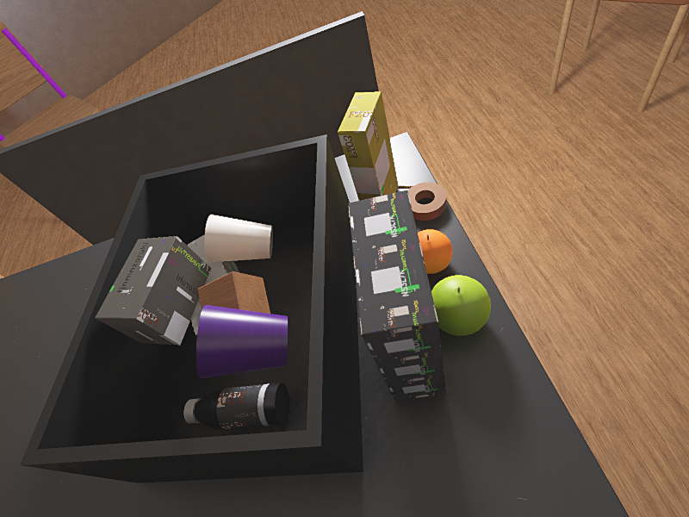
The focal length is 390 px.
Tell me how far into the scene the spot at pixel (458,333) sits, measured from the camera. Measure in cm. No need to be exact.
48
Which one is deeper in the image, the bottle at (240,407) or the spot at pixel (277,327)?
bottle at (240,407)
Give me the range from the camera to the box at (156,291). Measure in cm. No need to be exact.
46
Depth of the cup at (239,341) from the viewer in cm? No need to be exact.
38
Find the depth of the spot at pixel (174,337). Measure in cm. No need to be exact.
48
